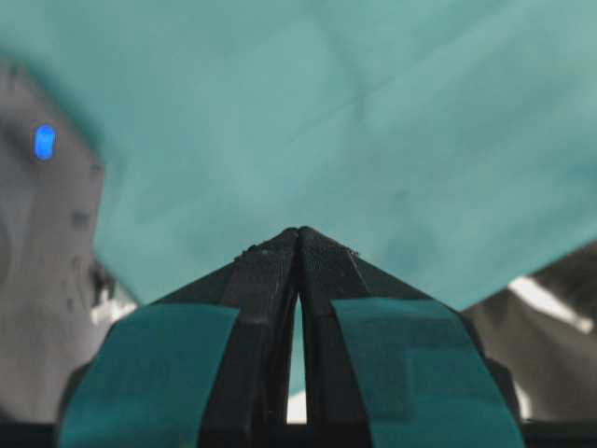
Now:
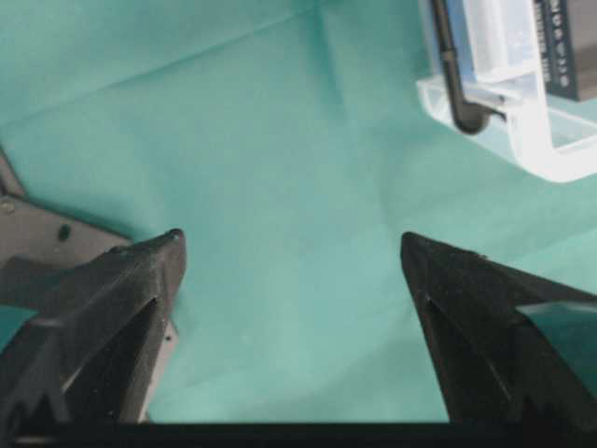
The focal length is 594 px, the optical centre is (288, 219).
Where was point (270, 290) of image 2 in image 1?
[197, 107]
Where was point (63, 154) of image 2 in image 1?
out of view
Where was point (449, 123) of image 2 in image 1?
out of view
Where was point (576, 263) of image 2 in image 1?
[539, 25]
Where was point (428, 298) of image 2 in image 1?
on the gripper
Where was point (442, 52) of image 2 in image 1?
out of view
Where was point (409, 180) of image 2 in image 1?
out of view
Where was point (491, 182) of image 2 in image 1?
out of view
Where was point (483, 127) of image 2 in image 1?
out of view
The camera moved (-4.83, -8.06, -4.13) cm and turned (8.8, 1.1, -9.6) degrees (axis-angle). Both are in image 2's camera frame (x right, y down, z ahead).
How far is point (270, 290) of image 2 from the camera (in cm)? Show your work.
Match in image 1: (197, 107)
Lens distortion: small
Corrected for the turn = (197, 107) rotated by (-8.8, -1.1, 9.6) degrees = (199, 185)
Disparity in y = 185 - 290 = -105 px
Pixels from centre = 185 - 219 = -34 px
Depth = (focal length * move down - pixels from centre * move ahead) / disparity = (594 * (-8.06) - (-34) * (-4.13)) / (-105) = (-4787.64 - 140.42) / (-105) = -4928.06 / (-105) = 46.9 cm
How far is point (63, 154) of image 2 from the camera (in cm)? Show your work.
Match in image 1: out of view, so can't triangulate
Depth ≈ 40.8 cm
